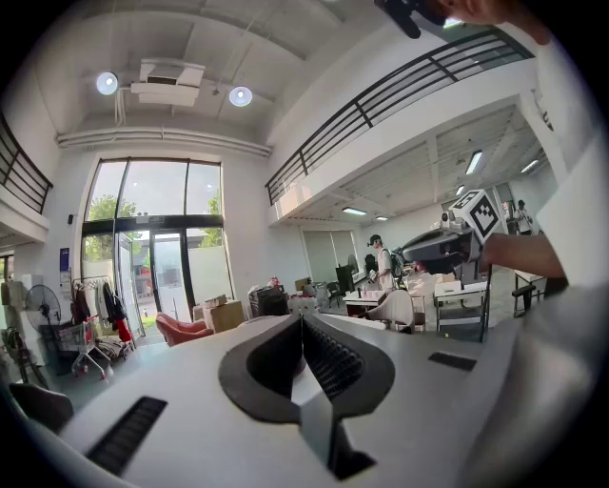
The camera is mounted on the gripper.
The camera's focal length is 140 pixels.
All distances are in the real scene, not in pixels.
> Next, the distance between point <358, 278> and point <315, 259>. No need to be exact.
around 2.5 m
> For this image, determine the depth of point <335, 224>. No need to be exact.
around 6.0 m
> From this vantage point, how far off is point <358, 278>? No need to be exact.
around 5.9 m
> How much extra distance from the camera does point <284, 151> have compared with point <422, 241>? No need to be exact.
around 3.4 m
